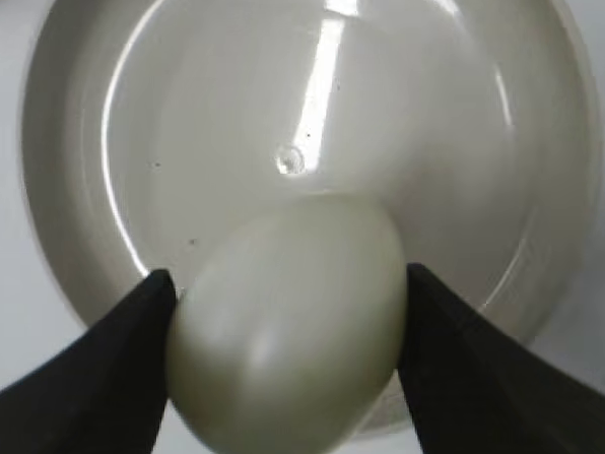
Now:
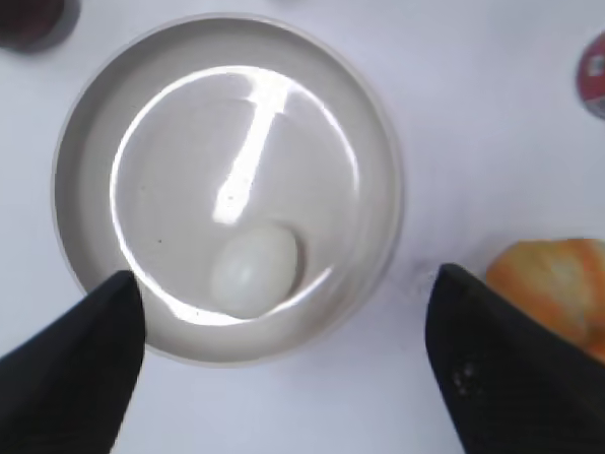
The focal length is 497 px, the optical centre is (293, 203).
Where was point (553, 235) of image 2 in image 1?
out of view
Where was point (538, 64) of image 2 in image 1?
out of view
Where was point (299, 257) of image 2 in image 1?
[406, 250]
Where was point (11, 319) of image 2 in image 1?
[8, 357]
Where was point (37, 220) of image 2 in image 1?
[6, 223]
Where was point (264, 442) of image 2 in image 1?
out of view
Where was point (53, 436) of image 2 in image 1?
on the gripper
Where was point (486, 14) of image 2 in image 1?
out of view
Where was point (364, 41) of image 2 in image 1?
out of view
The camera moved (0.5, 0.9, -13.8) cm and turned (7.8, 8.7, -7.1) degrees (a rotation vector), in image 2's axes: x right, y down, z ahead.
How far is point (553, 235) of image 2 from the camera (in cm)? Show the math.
Match in image 1: out of view, so can't triangulate
Estimated depth: about 28.5 cm
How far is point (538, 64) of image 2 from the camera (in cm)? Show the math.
Match in image 1: out of view, so can't triangulate
Estimated depth: about 27.9 cm
